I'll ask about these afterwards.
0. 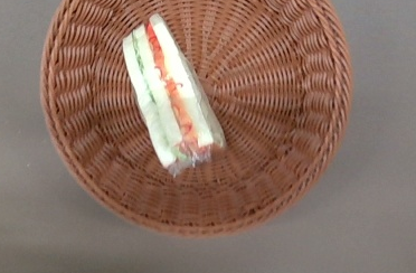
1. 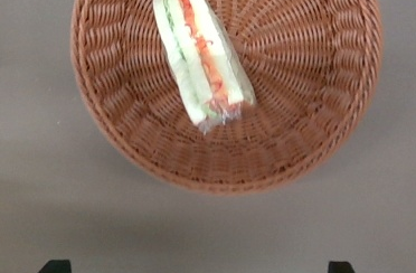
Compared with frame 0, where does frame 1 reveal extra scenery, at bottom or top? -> Bottom
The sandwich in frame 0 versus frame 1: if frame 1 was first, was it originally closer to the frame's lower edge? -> No
